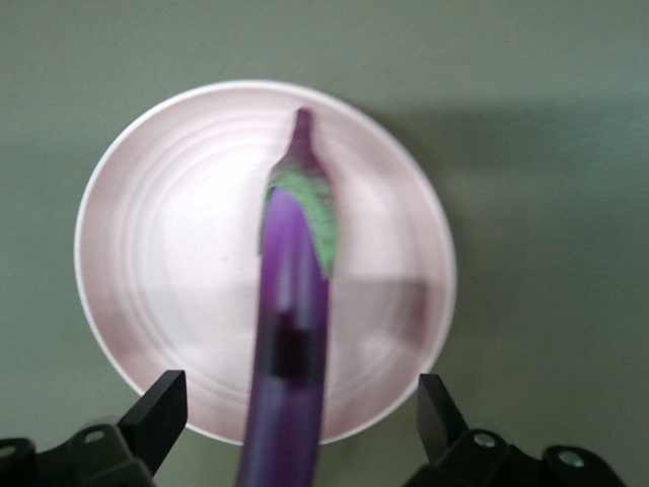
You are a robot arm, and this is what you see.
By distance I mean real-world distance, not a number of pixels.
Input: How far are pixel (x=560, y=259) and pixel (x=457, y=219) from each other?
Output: Around 5.9 centimeters
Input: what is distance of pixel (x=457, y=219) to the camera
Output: Around 21.0 centimeters
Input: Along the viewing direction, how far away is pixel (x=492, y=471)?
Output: Around 9.3 centimeters
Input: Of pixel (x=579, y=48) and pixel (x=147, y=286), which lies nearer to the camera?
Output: Pixel (x=579, y=48)
